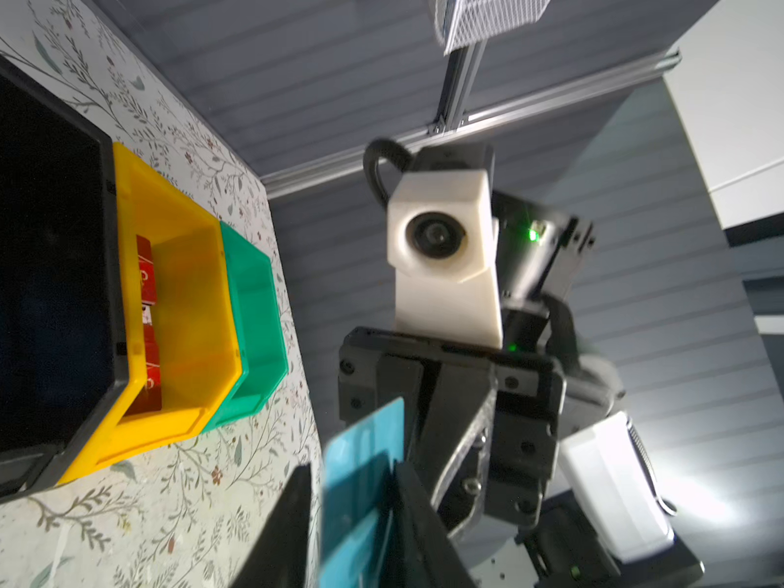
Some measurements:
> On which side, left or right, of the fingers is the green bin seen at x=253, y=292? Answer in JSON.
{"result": "left"}
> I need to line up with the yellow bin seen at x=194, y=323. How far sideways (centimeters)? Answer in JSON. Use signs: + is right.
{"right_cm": -13.5}
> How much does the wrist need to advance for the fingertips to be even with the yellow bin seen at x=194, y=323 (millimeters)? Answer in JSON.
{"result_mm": 185}
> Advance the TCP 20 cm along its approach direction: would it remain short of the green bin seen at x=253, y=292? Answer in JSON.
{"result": true}
